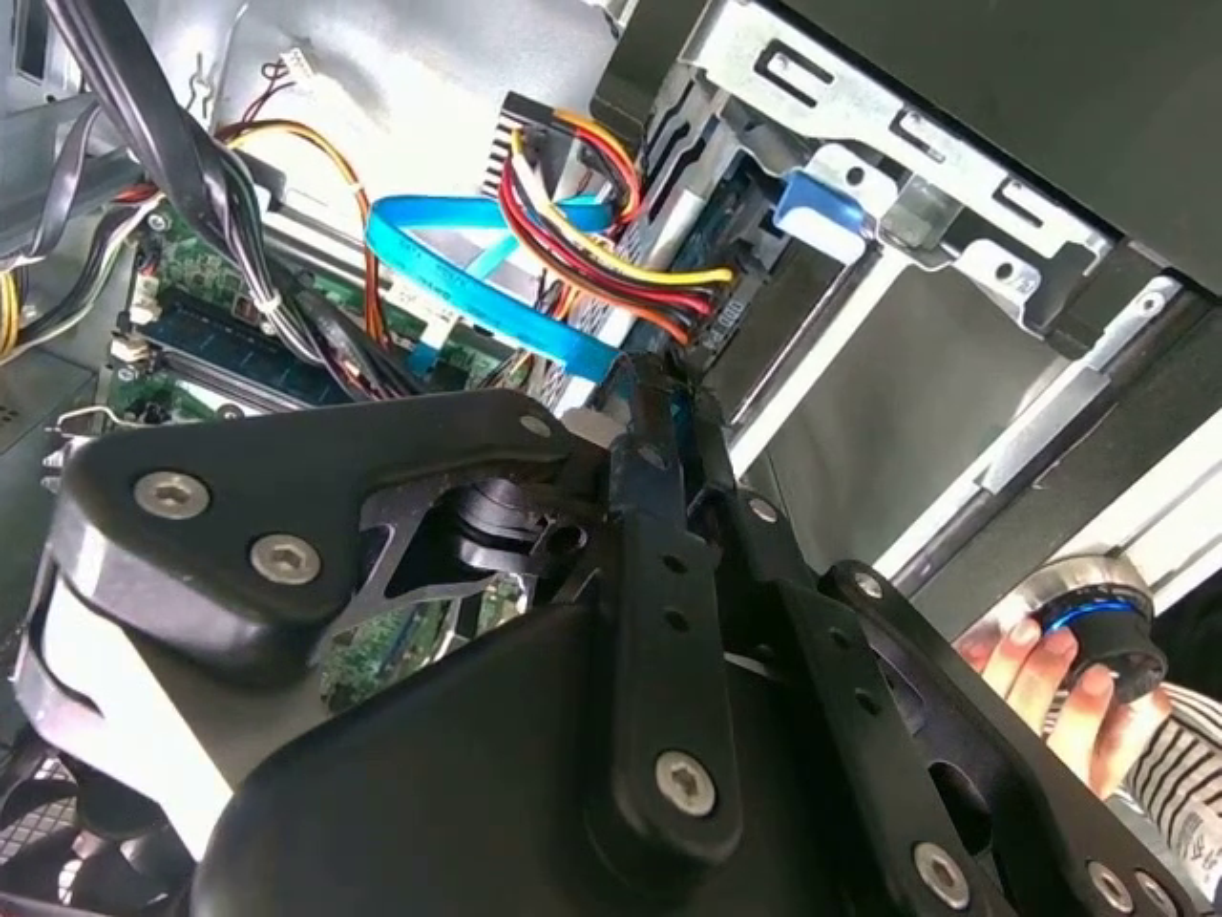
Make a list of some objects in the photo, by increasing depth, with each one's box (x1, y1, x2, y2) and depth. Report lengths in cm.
1. multicolored power cable: [498, 113, 733, 344]; 14.8 cm
2. black cable bundle: [21, 103, 101, 262]; 20.1 cm
3. black cable bundle: [48, 0, 277, 308]; 20.2 cm
4. black cable bundle: [269, 258, 428, 399]; 24.6 cm
5. black cable bundle: [19, 206, 137, 342]; 29.2 cm
6. green circuit board: [107, 371, 216, 424]; 32.2 cm
7. green circuit board: [323, 575, 523, 713]; 41.4 cm

